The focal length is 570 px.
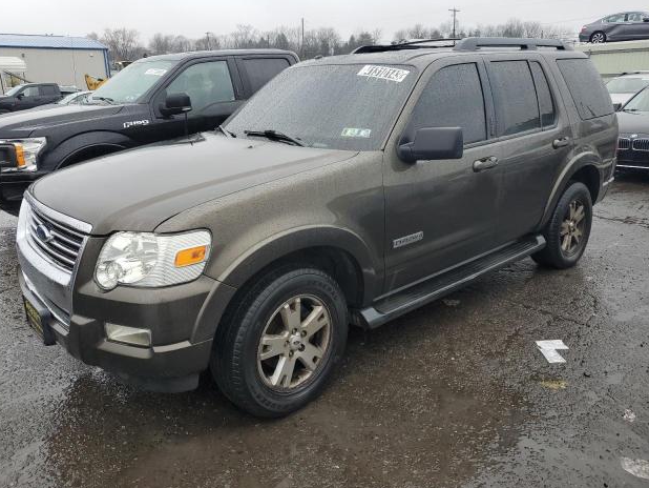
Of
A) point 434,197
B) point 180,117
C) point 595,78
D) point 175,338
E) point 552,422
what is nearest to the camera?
point 175,338

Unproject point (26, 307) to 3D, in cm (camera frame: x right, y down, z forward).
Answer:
(-164, 35, 312)

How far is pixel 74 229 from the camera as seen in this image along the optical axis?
2.69 metres

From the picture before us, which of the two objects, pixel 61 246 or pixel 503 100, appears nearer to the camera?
pixel 61 246

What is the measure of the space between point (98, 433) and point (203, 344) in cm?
87

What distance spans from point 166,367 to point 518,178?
289 centimetres

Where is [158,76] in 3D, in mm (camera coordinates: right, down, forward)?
(-1883, -1895, 6381)

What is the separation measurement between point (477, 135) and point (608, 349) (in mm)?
1675

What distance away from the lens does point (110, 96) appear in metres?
6.53

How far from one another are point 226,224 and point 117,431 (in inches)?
50.3

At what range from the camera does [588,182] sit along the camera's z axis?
17.3ft

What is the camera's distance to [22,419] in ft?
10.1

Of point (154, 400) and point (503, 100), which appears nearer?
point (154, 400)

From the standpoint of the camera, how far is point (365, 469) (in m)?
2.64

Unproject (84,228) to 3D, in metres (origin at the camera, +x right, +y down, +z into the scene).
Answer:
(-1.11, -0.07, 2.61)

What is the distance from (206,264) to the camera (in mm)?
2551

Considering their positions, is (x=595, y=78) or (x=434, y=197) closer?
(x=434, y=197)

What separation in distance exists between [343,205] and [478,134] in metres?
1.37

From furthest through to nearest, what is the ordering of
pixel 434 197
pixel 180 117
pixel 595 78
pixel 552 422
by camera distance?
pixel 180 117
pixel 595 78
pixel 434 197
pixel 552 422

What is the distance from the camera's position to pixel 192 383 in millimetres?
2689

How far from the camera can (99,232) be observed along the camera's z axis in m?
2.55

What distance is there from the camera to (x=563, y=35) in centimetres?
5173

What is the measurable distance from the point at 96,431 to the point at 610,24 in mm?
28681
